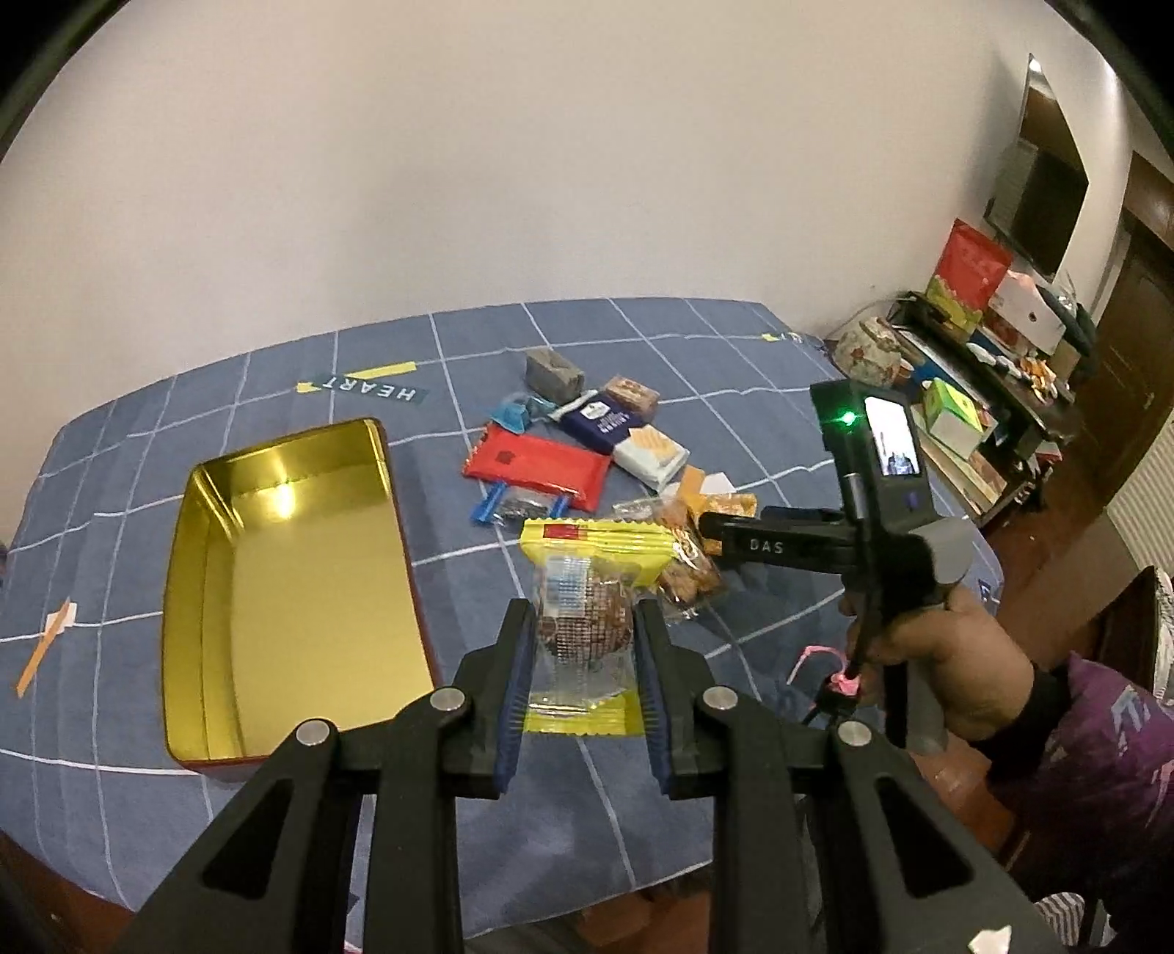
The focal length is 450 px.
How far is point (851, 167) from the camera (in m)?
0.521
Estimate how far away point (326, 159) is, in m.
0.325
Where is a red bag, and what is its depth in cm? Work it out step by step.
Location: (527, 461)
Opposite edges: (475, 448), (602, 485)
Span in the image = √((602 - 475)² + (485 - 448)²) = 132 px
Real span ≈ 10.9 cm
Depth = focal length · real span / span in the image = 450 · 10.9 / 132 = 37.2 cm
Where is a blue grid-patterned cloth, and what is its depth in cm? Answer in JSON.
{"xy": [601, 849], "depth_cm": 19.1}
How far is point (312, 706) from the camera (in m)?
0.217
